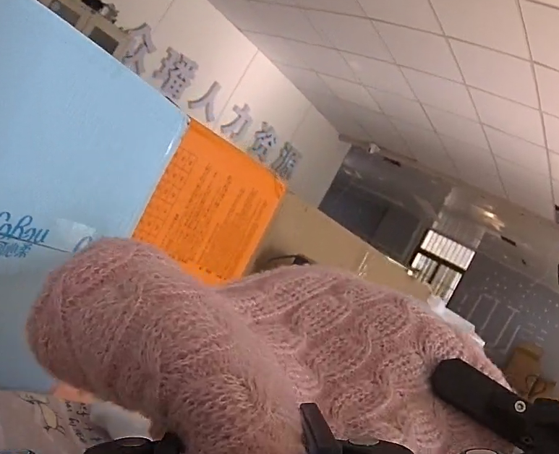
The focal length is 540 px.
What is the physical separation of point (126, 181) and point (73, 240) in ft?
0.213

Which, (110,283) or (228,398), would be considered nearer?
(228,398)

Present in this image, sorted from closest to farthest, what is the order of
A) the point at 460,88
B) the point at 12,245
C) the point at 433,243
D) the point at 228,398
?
the point at 228,398, the point at 12,245, the point at 460,88, the point at 433,243

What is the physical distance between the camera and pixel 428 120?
4.790m

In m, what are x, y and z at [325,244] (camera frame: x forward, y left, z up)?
(0.718, -0.061, -0.023)

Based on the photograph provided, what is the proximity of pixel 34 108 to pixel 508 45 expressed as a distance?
3.215 m

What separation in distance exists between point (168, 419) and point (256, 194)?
507 millimetres

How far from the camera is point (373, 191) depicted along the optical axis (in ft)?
21.041

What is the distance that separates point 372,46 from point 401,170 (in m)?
2.448

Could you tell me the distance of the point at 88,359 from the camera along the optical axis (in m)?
0.127

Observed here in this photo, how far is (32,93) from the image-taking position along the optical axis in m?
0.309

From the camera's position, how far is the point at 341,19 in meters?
3.871

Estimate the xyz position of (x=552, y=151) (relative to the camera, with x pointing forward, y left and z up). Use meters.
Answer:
(3.839, -2.134, 0.636)

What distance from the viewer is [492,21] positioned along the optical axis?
9.218 feet

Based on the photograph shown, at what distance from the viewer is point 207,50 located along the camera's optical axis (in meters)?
4.966

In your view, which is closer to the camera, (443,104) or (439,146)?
(443,104)

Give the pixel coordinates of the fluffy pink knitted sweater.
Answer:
[323,340]

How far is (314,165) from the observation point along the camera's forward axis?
663.8 cm
